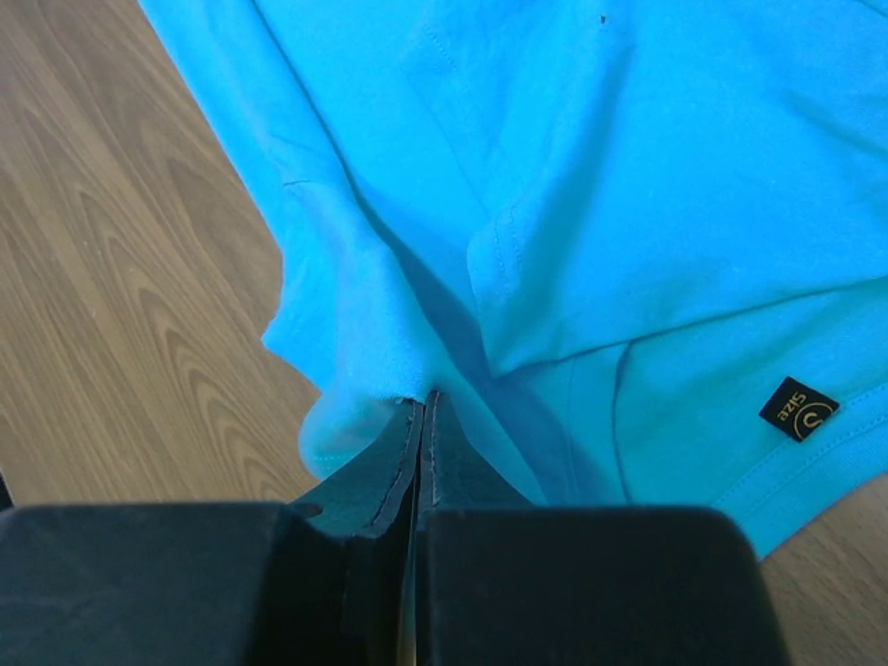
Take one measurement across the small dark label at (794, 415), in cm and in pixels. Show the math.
True size ~ 1.5 cm
Edge pixels: (784, 431), (812, 390)
Size in the image = sqrt((812 - 784)**2 + (431 - 390)**2) = 50 px
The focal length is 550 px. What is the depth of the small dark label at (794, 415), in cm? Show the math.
Depth = focal length * true size / size in the image = 550 * 1.5 / 50 = 16.5 cm
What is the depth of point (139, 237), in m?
0.323
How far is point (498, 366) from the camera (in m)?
0.197
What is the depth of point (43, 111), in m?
0.373
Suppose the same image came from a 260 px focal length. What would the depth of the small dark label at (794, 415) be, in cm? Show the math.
Depth = focal length * true size / size in the image = 260 * 1.5 / 50 = 7.8 cm
